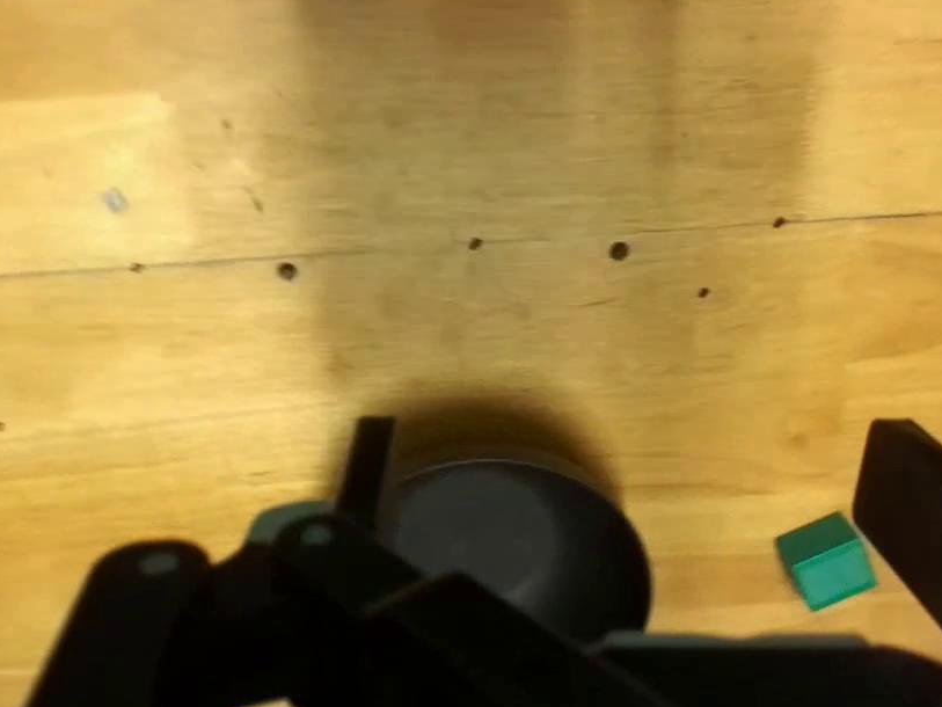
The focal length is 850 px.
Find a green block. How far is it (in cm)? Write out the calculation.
Position in the image: (824, 555)
Opposite edges: (810, 523), (842, 600)
Size in pixels = sqrt((842 - 810)^2 + (600 - 523)^2) = 83 px
Physical size ≈ 4.8 cm
Distance = focal length * physical size / size in pixels = 850 * 4.8 / 83 = 49.2 cm
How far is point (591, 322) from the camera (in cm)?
42.7
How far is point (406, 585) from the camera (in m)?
0.098
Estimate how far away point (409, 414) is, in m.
0.441
